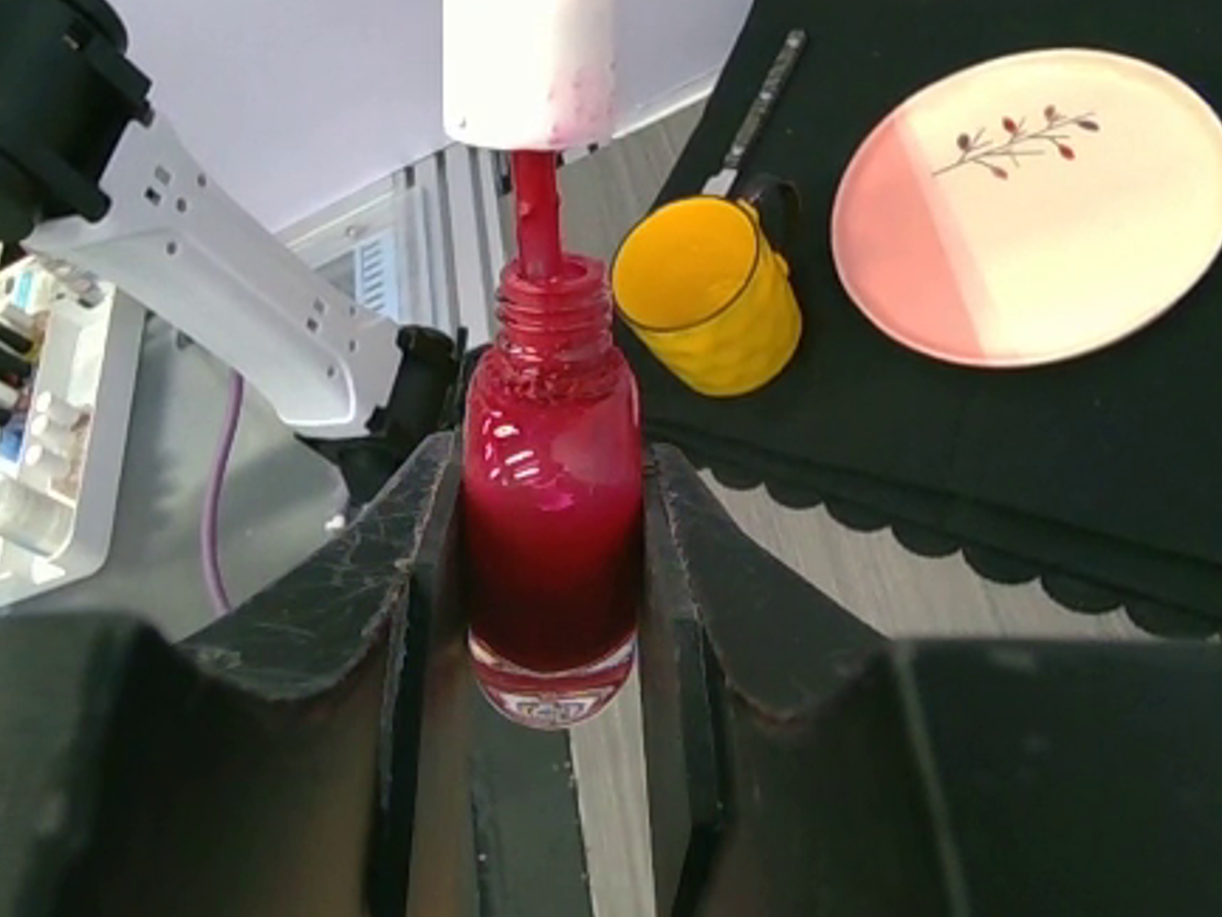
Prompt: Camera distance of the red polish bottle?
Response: about 11.5 centimetres

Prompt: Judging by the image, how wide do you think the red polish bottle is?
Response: about 1.9 centimetres

